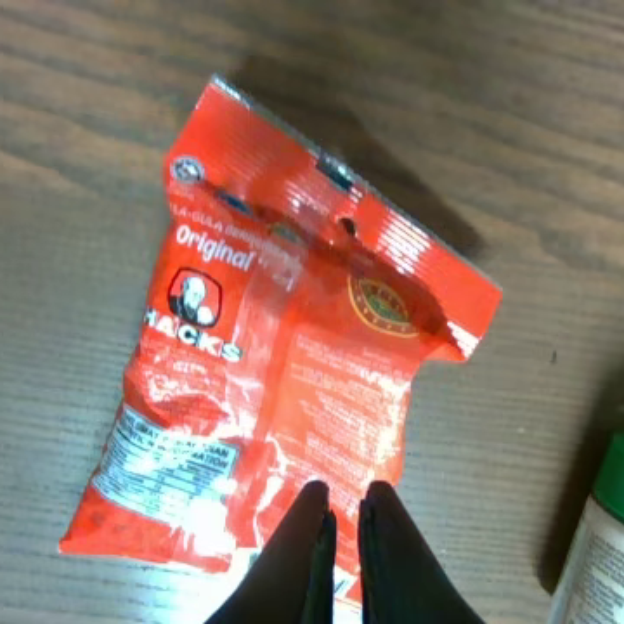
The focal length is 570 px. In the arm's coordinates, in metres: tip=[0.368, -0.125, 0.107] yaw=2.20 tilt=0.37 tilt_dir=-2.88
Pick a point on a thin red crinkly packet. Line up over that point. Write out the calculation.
Thin red crinkly packet: pixel (311, 295)
Where the gripper would land: (299, 385)
Error right in the image ≈ 0.003 m
Error up in the image ≈ 0.029 m
Image right, in the arm's axes = (cos(yaw), sin(yaw)) = (cos(2.20), sin(2.20)) = (-0.589, 0.808)
Image up, in the arm's axes = (-sin(yaw), cos(yaw)) = (-0.808, -0.589)
Move = error right · image right + error up · image up = 0.003 · (-0.589, 0.808) + 0.029 · (-0.808, -0.589) = (-0.025, -0.015) m
Target = tip + move = (0.368, -0.125) + (-0.025, -0.015) = (0.343, -0.140) m
Distance to move = √((-0.025)² + (-0.015)²) = 0.029 m
Lined up already (within 0.02 m)? 0.029 ≥ 0.02, so no
